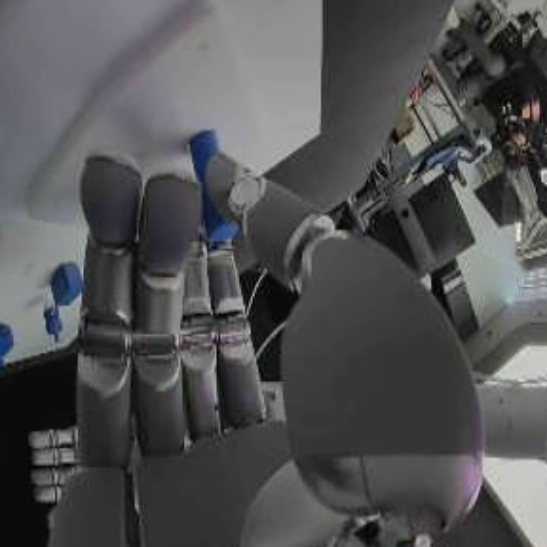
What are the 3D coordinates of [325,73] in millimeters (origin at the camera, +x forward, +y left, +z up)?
(151, -36, 108)

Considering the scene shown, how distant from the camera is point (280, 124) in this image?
0.573 feet

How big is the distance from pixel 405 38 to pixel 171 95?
0.18 meters

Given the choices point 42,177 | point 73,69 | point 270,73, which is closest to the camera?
point 73,69

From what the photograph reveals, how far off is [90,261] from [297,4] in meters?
0.12

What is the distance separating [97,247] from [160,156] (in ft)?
0.24

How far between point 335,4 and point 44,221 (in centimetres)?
17.5

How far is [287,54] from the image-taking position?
0.384 feet

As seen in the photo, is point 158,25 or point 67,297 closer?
point 158,25

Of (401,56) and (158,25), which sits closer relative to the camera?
(158,25)

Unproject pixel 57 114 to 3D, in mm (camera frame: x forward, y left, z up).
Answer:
(67, 78, 47)

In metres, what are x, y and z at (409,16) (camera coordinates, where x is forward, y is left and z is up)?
(0.130, -0.095, 0.142)

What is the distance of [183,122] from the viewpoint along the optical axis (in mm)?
116

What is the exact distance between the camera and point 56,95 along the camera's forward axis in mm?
61

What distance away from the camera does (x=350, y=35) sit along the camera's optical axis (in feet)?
0.42

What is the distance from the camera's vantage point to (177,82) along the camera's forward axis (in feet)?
0.31

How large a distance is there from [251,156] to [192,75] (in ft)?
0.32

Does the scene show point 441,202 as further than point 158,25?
Yes

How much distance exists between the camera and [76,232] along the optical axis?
0.13 m

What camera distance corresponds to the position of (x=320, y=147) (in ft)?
0.85

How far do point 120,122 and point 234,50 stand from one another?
5.5 centimetres

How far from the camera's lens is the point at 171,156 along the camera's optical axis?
13.2cm

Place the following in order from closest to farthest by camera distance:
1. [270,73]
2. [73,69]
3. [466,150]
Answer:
1. [73,69]
2. [270,73]
3. [466,150]
